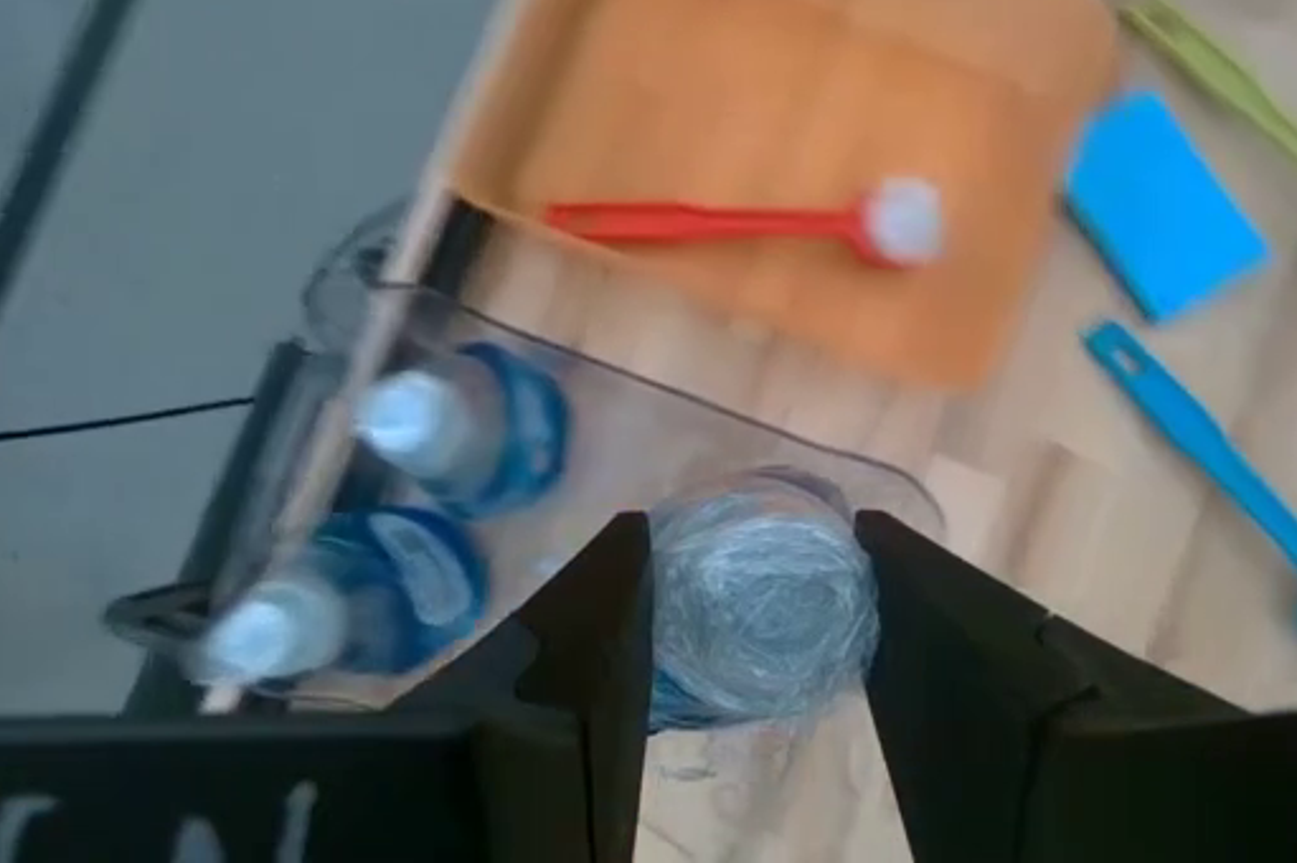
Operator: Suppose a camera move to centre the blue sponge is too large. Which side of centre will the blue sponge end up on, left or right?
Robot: Left
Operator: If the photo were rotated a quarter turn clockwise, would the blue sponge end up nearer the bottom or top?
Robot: Bottom
